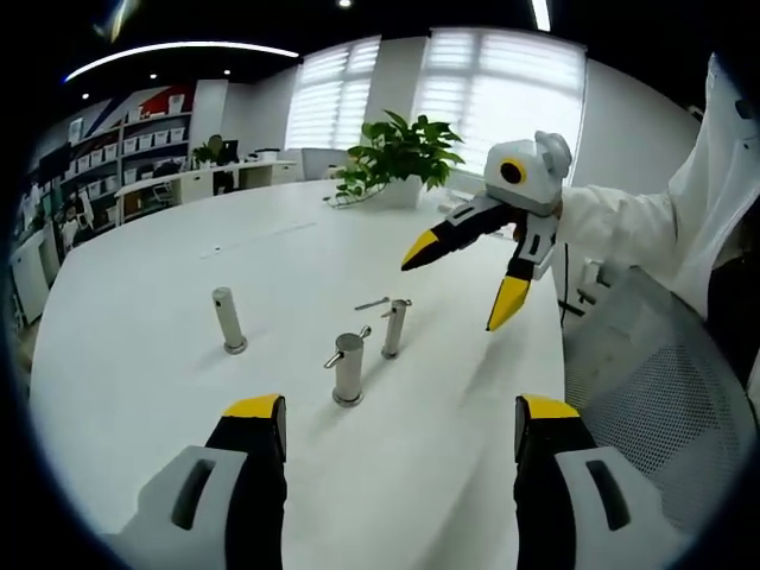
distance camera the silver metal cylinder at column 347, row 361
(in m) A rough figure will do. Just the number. 0.17
